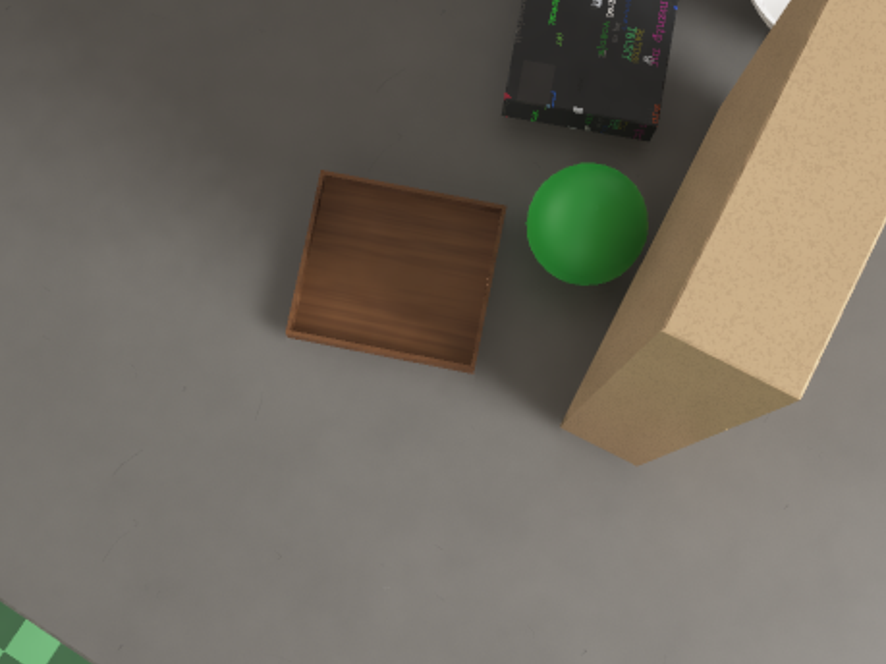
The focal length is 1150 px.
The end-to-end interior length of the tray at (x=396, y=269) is 9cm.
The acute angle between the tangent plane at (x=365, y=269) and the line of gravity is 90°.
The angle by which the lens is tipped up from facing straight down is 11°.
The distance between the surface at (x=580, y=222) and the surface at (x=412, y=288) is 9cm.
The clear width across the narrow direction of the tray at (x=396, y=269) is 8cm.
